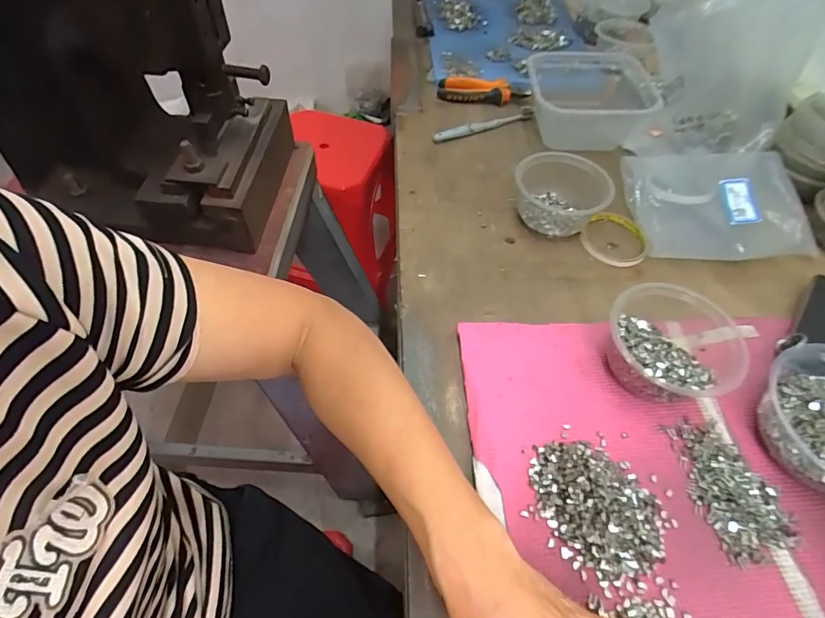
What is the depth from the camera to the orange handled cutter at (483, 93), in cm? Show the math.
Edge pixels: (438, 87), (531, 94)
True size parallel to the image plane ≈ 15.4 cm
Apparent size = √((531 − 438)² + (94 − 87)²) = 93 px
Focal length ≈ 450 px
Depth = focal length × true size ÷ apparent size = 450 × 15.4 ÷ 93 = 74.5 cm
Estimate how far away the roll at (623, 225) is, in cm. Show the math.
Edge pixels: (579, 240), (646, 240)
True size parallel to the image plane ≈ 8.3 cm
Apparent size = 646 − 579 = 67 px
Depth = focal length × true size ÷ apparent size = 450 × 8.3 ÷ 67 = 55.7 cm
